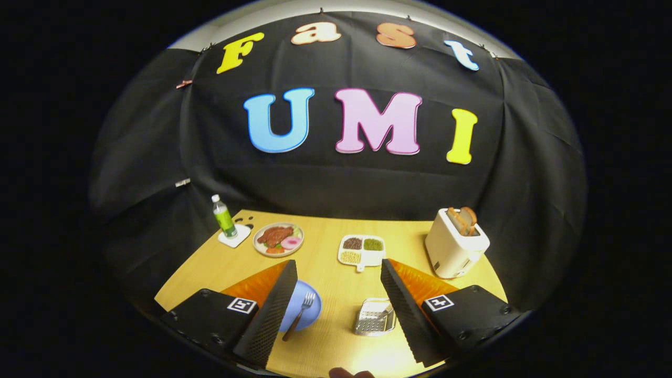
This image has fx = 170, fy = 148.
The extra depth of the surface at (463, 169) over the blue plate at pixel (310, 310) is thirty-four centimetres.
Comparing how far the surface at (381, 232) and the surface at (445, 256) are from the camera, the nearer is the surface at (445, 256).
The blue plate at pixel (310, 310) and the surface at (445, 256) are forty centimetres apart.
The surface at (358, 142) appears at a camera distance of sixty-eight centimetres.
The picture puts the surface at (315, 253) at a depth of fifty-eight centimetres.
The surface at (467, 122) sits fifty-seven centimetres from the camera.
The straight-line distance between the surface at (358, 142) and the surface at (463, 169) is fifty-four centimetres.
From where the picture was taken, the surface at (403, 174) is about seventy-two centimetres away.
